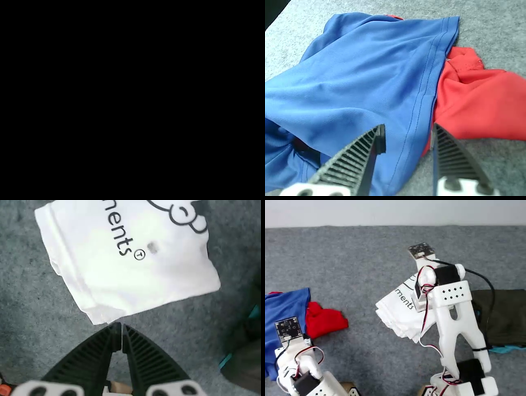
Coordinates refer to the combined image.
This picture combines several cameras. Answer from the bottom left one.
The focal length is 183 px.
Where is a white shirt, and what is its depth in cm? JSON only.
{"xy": [122, 265], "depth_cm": 21.6}
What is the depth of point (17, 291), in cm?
23.6
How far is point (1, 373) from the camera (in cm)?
27.1
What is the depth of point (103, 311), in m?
0.233
